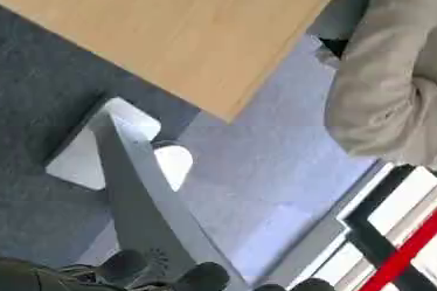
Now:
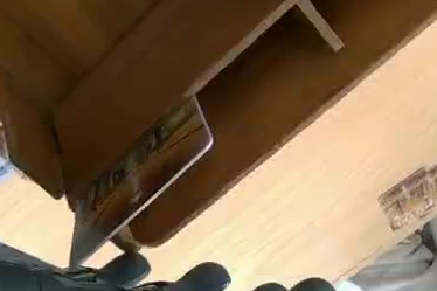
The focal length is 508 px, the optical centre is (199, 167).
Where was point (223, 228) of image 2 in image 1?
out of view
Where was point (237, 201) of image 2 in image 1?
out of view
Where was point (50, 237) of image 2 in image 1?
out of view
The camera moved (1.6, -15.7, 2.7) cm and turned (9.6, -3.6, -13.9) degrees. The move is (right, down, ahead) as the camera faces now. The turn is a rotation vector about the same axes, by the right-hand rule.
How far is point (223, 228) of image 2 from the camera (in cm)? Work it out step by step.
Match in image 1: out of view, so can't triangulate
Estimated depth ≈ 44.0 cm
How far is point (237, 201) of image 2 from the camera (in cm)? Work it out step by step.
Match in image 1: out of view, so can't triangulate
Estimated depth ≈ 42.2 cm
